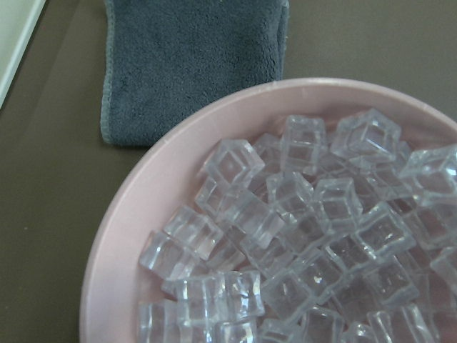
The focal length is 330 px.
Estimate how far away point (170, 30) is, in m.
0.237
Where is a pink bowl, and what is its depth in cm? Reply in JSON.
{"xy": [164, 180], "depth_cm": 17.7}
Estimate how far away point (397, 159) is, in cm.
16.0
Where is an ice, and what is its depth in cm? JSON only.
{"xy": [303, 141], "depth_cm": 17.5}
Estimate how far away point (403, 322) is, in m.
0.172
